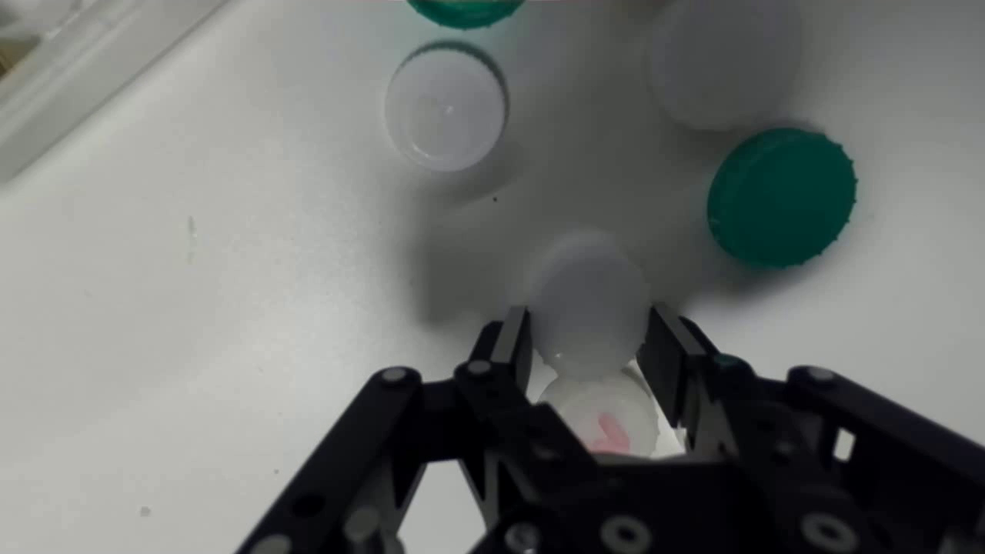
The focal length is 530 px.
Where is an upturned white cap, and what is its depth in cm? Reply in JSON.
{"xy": [446, 111], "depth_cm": 13.8}
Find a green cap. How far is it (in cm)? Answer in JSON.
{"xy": [784, 199], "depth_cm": 15.0}
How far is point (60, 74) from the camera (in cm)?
12.9
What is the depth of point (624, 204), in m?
0.154
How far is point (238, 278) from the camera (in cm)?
15.2
